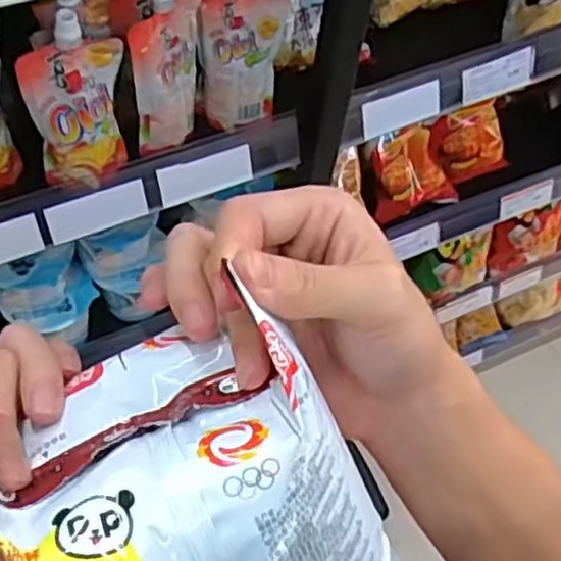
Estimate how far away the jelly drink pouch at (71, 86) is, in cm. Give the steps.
Endpoints: (67, 7), (74, 186)
Real size: about 14.9 cm
Apparent size = sqrt((74 - 67)^2 + (186 - 7)^2) = 179 px
Focal length: about 750 px
Distance from the camera = focal length * real size / apparent size = 750 * 14.9 / 179 = 62.4 cm
